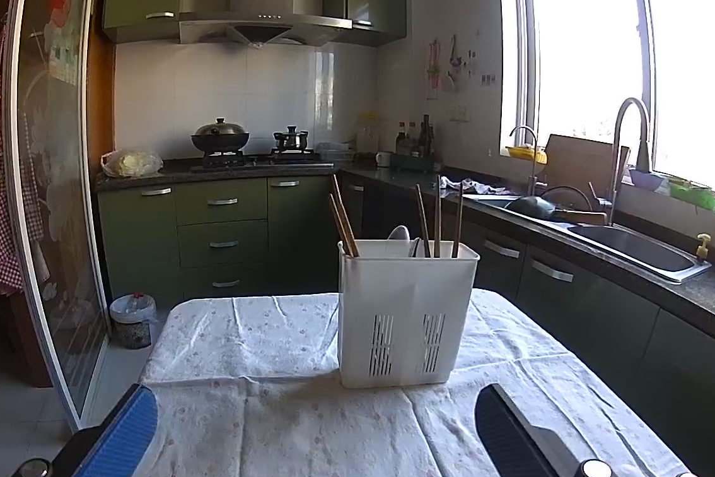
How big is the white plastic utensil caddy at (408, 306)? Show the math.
Real size ≈ 16.2 cm
Opposite edges: (407, 385), (409, 242)
Size in pixels = √((409 − 407)² + (385 − 242)²) = 143 px
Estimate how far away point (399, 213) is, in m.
1.48
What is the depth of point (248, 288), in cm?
209.7
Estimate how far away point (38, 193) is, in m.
1.00
